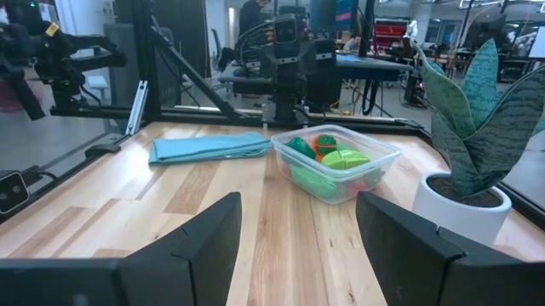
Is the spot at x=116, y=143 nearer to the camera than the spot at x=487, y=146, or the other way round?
spot at x=487, y=146
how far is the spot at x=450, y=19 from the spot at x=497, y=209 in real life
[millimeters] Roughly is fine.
5342
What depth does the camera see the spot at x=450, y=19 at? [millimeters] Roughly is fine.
4396
